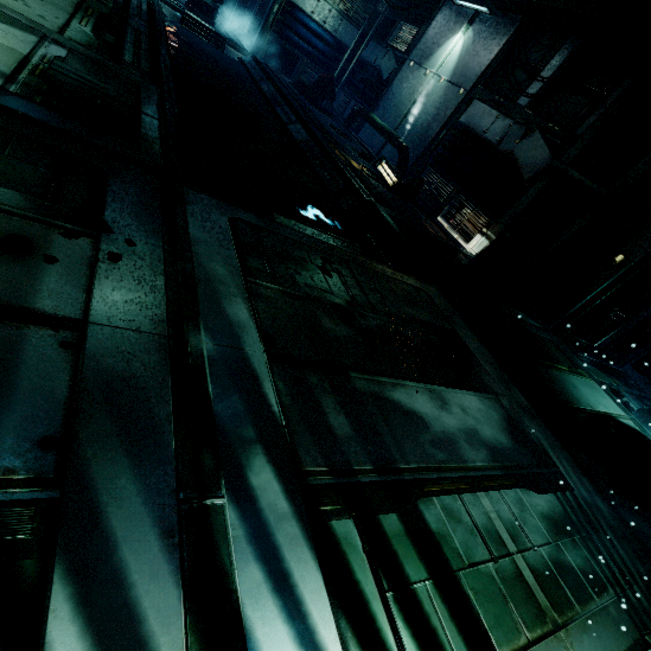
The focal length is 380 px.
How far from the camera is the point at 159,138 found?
3418 millimetres

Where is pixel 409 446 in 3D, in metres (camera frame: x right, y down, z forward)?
(0.50, 0.72, 2.34)

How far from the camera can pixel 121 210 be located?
7.61 ft

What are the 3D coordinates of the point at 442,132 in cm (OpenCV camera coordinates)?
(313, -522, 1025)

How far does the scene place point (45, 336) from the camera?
57.2 inches

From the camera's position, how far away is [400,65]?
12177 millimetres

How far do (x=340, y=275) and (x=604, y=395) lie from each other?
198 inches

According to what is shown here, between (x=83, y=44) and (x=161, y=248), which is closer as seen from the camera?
(x=161, y=248)

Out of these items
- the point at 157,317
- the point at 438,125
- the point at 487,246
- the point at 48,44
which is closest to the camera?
the point at 157,317

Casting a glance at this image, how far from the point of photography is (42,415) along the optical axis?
4.12 feet

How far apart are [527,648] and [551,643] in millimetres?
212

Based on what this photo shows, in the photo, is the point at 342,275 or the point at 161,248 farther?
the point at 342,275

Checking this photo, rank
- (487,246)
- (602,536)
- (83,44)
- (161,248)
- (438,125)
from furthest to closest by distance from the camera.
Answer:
(438,125) > (487,246) > (83,44) > (602,536) > (161,248)

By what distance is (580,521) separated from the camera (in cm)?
293

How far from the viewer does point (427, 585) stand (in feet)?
5.70

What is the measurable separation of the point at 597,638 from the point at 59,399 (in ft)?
9.45

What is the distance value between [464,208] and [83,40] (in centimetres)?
816

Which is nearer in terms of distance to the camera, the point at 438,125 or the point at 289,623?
the point at 289,623

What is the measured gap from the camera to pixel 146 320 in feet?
5.99

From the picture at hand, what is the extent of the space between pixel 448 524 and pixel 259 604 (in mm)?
1191

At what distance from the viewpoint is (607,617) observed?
7.64ft

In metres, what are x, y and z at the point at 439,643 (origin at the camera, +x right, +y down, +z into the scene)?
(0.45, 1.26, 1.58)

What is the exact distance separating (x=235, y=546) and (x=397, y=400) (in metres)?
1.53
